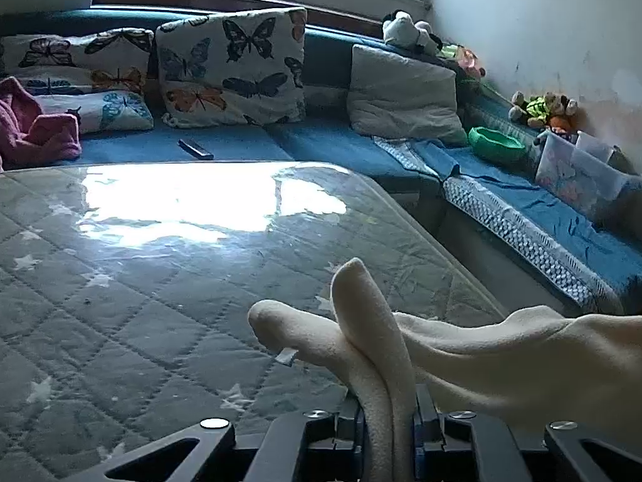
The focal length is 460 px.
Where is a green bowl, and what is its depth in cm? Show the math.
Position in the image: (491, 144)
Opposite edges: (467, 134), (520, 158)
Apparent size = √((520 − 467)² + (158 − 134)²) = 58 px
True size ≈ 26.1 cm
Depth = focal length × true size ÷ apparent size = 460 × 26.1 ÷ 58 = 207.0 cm
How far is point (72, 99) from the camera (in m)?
1.164
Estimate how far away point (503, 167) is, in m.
1.980
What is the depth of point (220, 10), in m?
1.824
